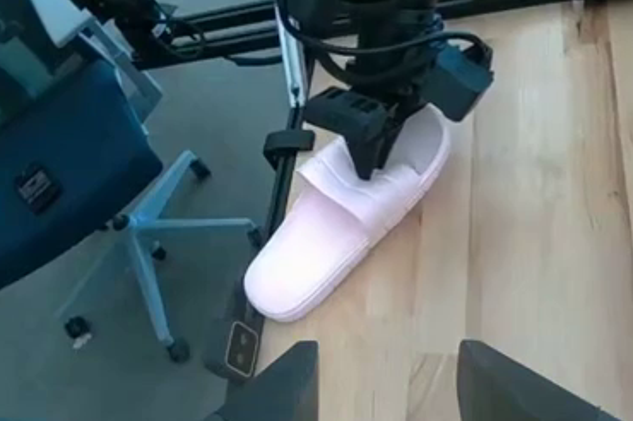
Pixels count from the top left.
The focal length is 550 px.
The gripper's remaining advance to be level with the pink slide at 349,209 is 40.2 centimetres.
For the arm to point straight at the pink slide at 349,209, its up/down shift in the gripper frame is 7.8 centimetres down.
